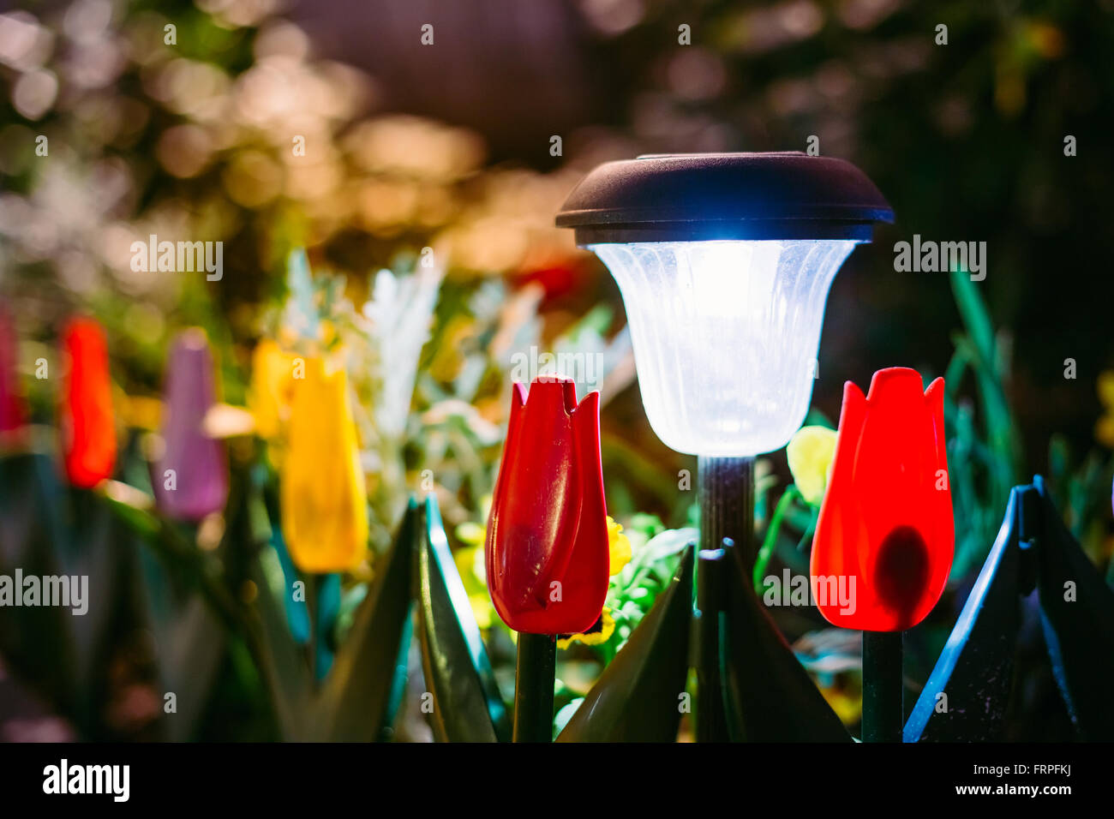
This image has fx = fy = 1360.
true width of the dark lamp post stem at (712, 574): 1.9 cm.
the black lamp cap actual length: 10.8 cm.
